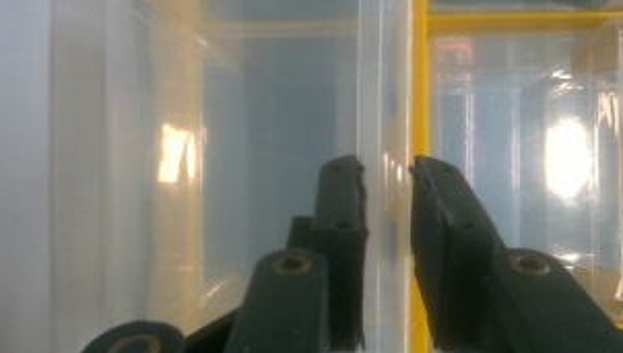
> Please tell me the depth of pixel [492, 85] as seen from the camera. [mm]
That's 182mm.
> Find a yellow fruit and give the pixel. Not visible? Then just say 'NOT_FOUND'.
NOT_FOUND
> Locate any drawer wall and estimate the distance from the camera (mm). Not visible? Then just say 'NOT_FOUND'.
[382, 69], 89mm
> Estimate how far pixel [479, 149] lies from pixel [467, 67] in the physical scene. [mm]
Roughly 35mm.
